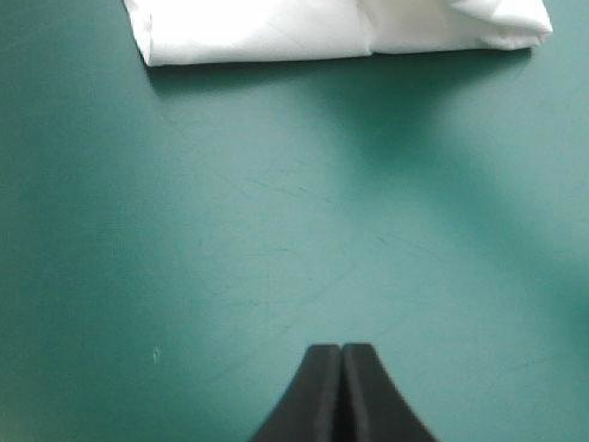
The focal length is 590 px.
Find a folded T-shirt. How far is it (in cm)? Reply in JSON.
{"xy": [333, 14], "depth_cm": 39.5}
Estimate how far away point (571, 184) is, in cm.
40.4
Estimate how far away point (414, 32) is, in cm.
41.3
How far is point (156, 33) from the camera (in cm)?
36.9
